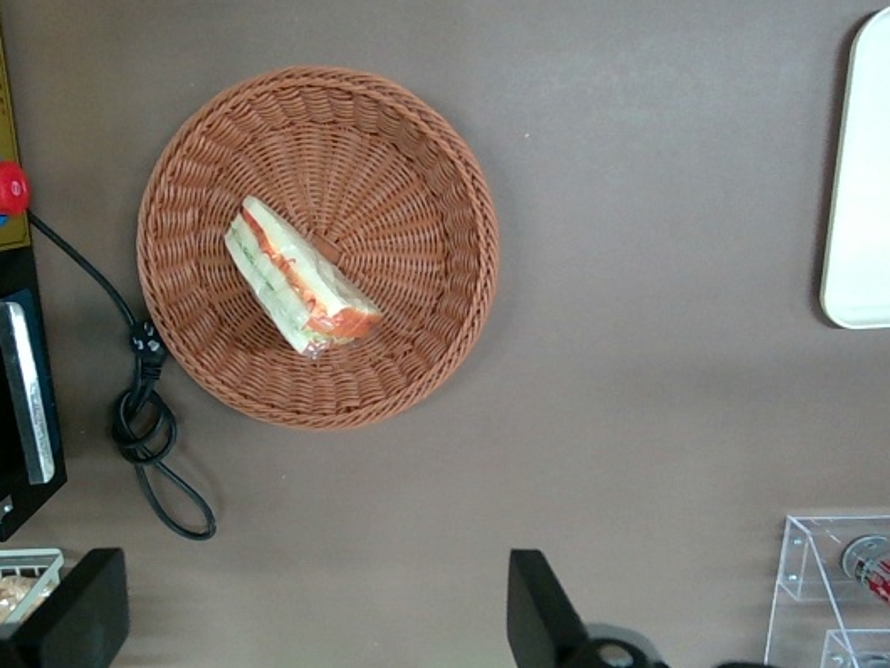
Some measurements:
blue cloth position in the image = No blue cloth visible
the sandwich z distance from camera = 0.483 m
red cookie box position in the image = Not in view
